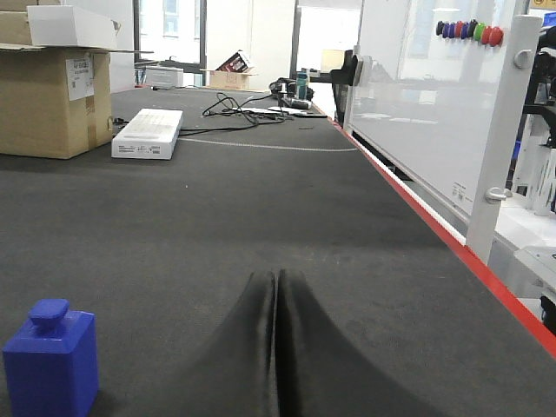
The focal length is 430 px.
Checking: how far is the spot at <537, 400> from my camera right now?
A) 40 millimetres B) 368 millimetres C) 176 millimetres D) 84 millimetres
B) 368 millimetres
Which is farther away in this picture, the spot at <307, 167> or the spot at <204, 184>?
A) the spot at <307, 167> B) the spot at <204, 184>
A) the spot at <307, 167>
what is distance of the spot at <420, 334> to the camera
A) 88 millimetres B) 451 millimetres C) 262 millimetres D) 152 millimetres
B) 451 millimetres
I want to know how far the spot at <218, 146> is from the spot at <537, 400>.
A) 517 millimetres B) 1055 millimetres
B) 1055 millimetres
Compare the spot at <218, 146> with the spot at <75, 148>: which one is closer to the camera?
A) the spot at <218, 146> B) the spot at <75, 148>
B) the spot at <75, 148>
